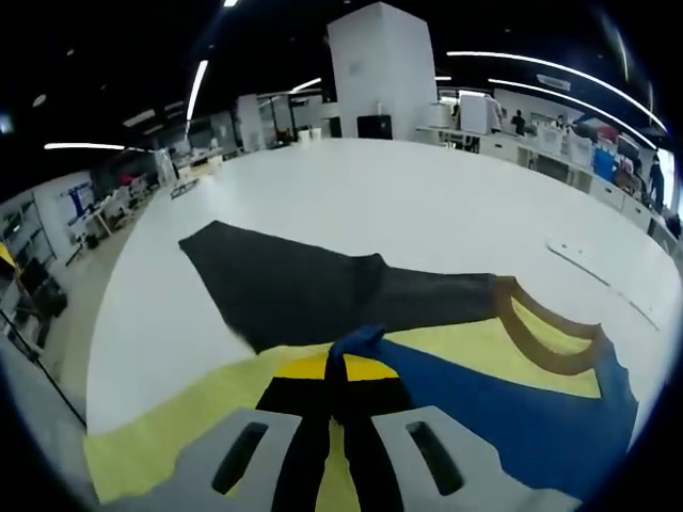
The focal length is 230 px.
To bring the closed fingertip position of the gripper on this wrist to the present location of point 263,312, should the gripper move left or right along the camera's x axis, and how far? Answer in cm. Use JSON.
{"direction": "left", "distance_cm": 7.7}

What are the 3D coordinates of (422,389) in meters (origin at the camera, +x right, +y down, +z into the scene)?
(0.054, 0.084, 0.117)

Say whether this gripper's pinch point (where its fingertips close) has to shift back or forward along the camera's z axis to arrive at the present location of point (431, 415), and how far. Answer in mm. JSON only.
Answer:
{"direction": "back", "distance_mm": 75}

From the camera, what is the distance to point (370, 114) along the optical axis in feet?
7.975

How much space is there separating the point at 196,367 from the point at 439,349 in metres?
0.188

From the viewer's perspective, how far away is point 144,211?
0.670 metres

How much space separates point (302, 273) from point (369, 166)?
447mm

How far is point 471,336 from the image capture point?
139 mm

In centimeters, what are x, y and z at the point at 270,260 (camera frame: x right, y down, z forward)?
(-7.7, 0.5, 25.4)

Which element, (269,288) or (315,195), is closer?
(269,288)

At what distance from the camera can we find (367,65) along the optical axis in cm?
203.6

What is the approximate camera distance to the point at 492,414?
0.294 ft

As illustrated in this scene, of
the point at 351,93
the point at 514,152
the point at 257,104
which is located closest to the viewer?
the point at 514,152

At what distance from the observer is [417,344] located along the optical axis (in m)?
0.144

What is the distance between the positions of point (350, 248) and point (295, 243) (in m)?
0.071

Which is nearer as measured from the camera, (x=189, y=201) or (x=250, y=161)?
(x=189, y=201)

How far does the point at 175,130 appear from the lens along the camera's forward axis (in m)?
4.204

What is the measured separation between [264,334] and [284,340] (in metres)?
0.020

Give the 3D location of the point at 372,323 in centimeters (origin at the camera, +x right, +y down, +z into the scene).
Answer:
(2.7, 5.1, 16.5)

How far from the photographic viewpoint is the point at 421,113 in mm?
2344

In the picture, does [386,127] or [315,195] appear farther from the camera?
[386,127]

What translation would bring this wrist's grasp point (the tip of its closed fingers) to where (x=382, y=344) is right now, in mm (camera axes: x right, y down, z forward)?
(20, 6, 19)

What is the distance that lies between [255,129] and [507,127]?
608.5 centimetres

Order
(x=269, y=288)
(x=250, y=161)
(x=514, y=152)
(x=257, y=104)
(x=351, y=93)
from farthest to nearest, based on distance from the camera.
(x=257, y=104), (x=351, y=93), (x=514, y=152), (x=250, y=161), (x=269, y=288)

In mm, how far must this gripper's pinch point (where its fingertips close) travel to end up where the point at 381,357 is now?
24

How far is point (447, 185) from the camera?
41.1cm

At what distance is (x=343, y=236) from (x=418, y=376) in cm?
19.3
